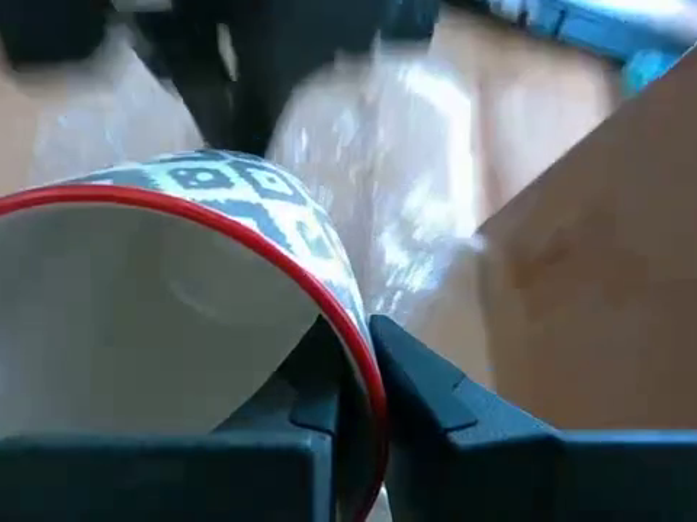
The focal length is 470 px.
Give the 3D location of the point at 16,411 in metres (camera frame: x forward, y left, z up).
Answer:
(0.102, 0.075, -0.034)

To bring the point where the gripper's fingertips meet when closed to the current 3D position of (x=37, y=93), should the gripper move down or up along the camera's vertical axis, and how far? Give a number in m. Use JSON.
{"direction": "up", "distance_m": 0.113}

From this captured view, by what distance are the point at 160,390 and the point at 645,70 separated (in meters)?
0.471

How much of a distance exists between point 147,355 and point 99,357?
0.013 metres

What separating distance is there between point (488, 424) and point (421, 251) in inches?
8.67

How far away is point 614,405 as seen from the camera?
0.727 feet

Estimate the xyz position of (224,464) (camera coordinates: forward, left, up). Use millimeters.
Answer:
(34, 9, -15)

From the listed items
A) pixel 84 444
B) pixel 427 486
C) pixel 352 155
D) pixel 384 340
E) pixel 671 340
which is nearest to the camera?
pixel 84 444

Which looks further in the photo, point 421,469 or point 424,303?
point 424,303

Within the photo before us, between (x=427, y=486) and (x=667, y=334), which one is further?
(x=667, y=334)

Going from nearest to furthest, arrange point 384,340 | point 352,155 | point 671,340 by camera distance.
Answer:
1. point 384,340
2. point 671,340
3. point 352,155

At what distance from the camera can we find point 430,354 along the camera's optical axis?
8.4 cm

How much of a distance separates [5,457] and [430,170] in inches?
11.43

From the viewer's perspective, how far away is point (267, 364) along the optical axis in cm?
13.6

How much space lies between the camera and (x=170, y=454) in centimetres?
3.4

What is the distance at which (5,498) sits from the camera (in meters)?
0.034

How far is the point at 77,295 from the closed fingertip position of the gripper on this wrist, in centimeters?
7.5

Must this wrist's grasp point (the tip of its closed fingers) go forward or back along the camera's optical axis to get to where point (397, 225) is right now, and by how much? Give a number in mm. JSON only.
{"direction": "forward", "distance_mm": 170}

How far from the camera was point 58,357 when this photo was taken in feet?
0.370

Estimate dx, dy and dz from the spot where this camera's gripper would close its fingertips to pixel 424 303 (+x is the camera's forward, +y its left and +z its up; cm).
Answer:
(15.6, -3.8, -0.5)

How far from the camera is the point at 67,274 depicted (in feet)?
0.371

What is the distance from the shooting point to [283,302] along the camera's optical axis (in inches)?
5.48

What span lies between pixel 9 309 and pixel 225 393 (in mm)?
58

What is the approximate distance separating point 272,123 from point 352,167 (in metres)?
0.094

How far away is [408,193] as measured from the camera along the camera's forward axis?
0.955 feet

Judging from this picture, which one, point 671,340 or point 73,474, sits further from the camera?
point 671,340

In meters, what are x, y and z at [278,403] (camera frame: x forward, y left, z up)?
(0.064, 0.010, -0.020)
